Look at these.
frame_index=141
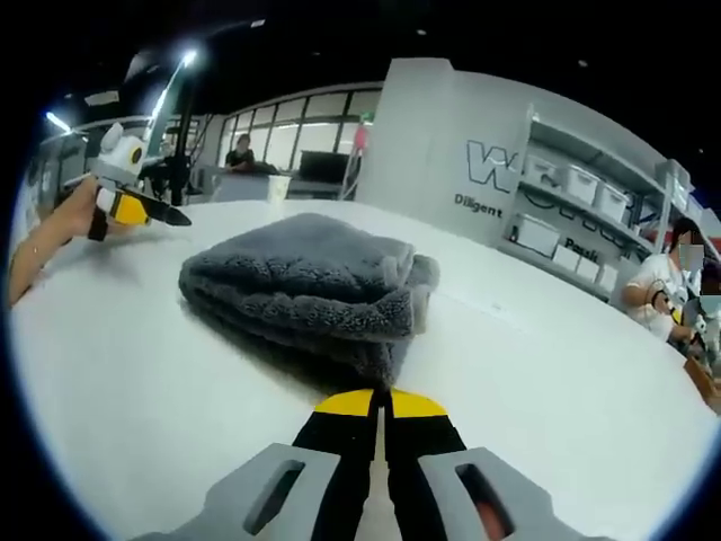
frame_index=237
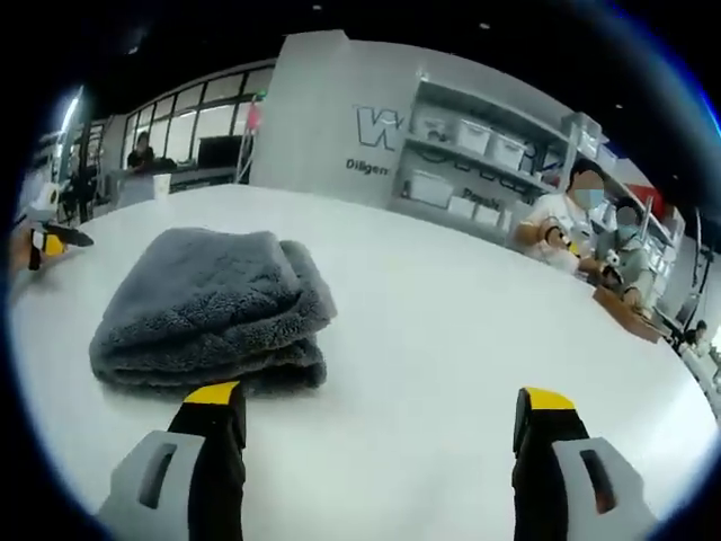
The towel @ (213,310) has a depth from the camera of 0.11 meters.
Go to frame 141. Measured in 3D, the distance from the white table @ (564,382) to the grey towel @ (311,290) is 0.24 meters.
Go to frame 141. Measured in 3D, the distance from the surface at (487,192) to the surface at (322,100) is 3.32 meters.
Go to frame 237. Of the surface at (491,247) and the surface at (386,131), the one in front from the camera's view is the surface at (491,247).
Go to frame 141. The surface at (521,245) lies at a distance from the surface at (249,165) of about 2.97 meters.
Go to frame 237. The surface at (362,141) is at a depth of 2.27 meters.
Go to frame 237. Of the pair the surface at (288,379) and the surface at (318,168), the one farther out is the surface at (318,168).
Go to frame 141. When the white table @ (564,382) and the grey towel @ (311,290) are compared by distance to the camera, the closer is the grey towel.
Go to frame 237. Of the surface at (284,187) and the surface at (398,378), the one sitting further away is the surface at (284,187).
